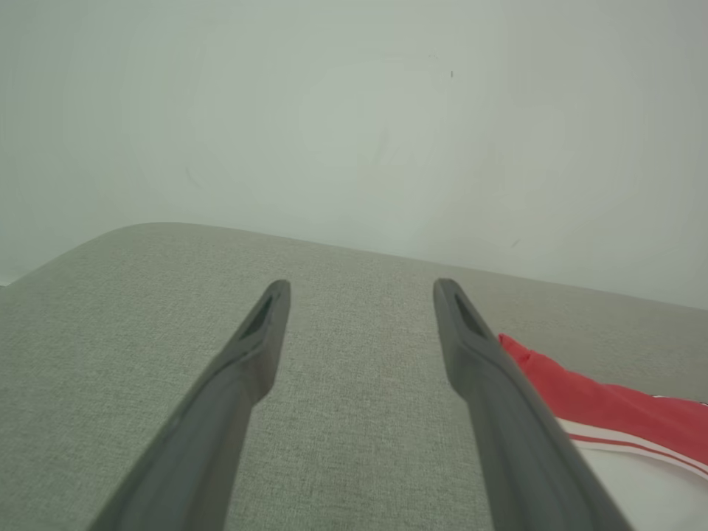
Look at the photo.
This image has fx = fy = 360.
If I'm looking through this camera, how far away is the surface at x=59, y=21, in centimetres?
Maybe 51.6 centimetres.
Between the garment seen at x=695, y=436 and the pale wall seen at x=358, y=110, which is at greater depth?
Looks like the pale wall.
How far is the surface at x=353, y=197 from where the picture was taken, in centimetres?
61.3 centimetres or so.
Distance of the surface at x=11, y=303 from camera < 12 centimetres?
no
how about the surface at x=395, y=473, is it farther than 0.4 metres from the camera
no
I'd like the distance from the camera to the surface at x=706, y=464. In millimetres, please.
That's 199 millimetres.
